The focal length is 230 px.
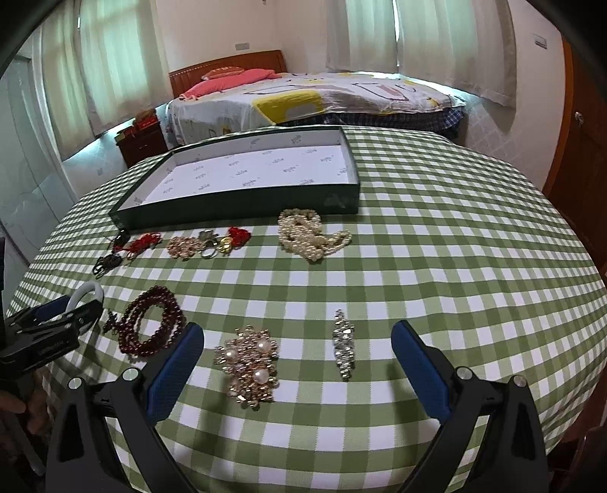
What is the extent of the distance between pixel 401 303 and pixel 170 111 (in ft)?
7.71

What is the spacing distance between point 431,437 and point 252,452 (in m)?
0.10

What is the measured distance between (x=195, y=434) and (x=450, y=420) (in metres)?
0.14

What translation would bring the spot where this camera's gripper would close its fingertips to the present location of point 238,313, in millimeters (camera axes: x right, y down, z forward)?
(-43, 2, 35)

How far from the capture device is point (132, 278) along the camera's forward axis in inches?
7.92

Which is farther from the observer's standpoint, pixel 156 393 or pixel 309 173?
pixel 309 173

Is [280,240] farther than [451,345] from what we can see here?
Yes

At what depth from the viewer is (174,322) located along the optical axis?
160mm

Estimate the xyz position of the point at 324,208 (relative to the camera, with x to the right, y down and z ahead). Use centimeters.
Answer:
(2.9, -5.2, 22.5)

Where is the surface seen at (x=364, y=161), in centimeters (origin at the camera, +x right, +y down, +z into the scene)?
(10.3, -14.8, 31.3)

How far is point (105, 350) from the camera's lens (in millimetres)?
144

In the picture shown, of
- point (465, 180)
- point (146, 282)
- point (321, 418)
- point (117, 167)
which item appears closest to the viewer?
point (321, 418)

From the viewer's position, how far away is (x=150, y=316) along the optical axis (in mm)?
167

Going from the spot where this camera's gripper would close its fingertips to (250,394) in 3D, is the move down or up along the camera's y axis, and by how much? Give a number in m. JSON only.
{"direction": "down", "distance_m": 0.041}

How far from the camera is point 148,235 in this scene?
0.23 meters

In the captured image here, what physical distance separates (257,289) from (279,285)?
17 millimetres

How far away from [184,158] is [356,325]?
1.428 ft

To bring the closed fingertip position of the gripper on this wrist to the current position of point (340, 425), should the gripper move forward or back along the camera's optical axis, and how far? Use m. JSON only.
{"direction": "back", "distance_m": 0.026}

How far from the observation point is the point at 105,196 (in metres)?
0.40

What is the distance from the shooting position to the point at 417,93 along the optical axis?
88.0 centimetres

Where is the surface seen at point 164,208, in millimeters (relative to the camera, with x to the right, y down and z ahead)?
(-152, -61, 234)

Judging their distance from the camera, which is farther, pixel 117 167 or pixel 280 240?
pixel 117 167

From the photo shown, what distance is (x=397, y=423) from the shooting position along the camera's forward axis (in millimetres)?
98

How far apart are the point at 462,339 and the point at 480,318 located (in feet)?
0.09

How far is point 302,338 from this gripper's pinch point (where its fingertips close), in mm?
22

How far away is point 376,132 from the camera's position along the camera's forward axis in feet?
1.26

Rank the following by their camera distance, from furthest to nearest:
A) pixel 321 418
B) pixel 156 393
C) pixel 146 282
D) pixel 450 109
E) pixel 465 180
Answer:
pixel 450 109, pixel 465 180, pixel 146 282, pixel 321 418, pixel 156 393
